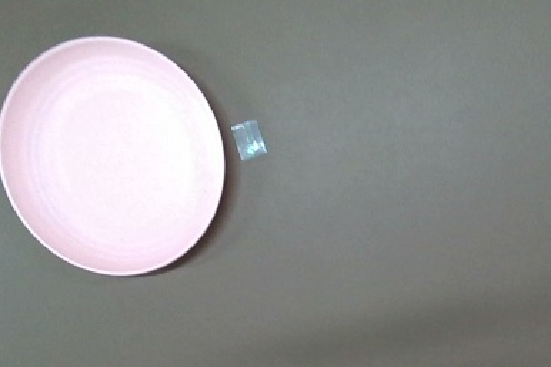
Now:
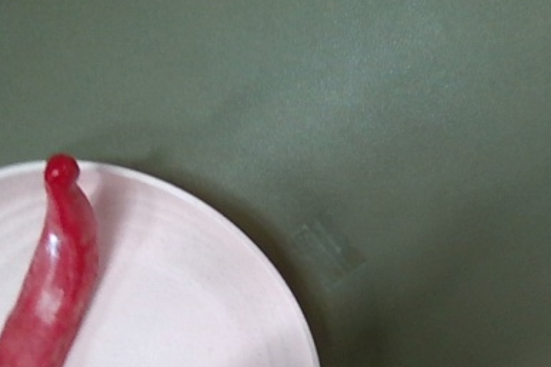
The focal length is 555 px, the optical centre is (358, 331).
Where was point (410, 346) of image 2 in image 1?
[269, 199]
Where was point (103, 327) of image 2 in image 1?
[121, 127]
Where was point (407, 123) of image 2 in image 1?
[303, 88]
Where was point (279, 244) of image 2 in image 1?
[223, 122]
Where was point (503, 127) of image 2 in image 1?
[346, 108]
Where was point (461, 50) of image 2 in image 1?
[337, 66]
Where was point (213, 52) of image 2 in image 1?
[227, 21]
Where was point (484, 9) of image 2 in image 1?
[353, 52]
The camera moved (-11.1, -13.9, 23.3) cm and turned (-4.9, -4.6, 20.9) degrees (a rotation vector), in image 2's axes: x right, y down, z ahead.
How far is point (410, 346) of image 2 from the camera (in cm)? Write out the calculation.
Match in image 1: (269, 199)
Lens distortion: small
With the camera's turn undone = (269, 199) rotated by (4.9, 4.6, -20.9) degrees = (262, 184)
Shift in y = 184 - 346 = -162 px
Pixels from centre = 184 - 331 = -147 px
Depth = (focal length * move down - pixels from centre * move ahead) / shift = (555 * (-13.9) - (-147) * 23.3) / (-162) = (-7714.5 - (-3425.1)) / (-162) = -4289.4 / (-162) = 26.5 cm
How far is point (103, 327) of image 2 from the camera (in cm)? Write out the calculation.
Match in image 1: (121, 127)
Lens distortion: small
With the camera's turn undone = (121, 127) rotated by (4.9, 4.6, -20.9) degrees = (101, 172)
Shift in y = 172 - 327 = -155 px
Pixels from centre = 172 - 331 = -159 px
Depth = (focal length * move down - pixels from centre * move ahead) / shift = (555 * (-13.9) - (-159) * 23.3) / (-155) = (-7714.5 - (-3704.7)) / (-155) = -4009.8 / (-155) = 25.9 cm
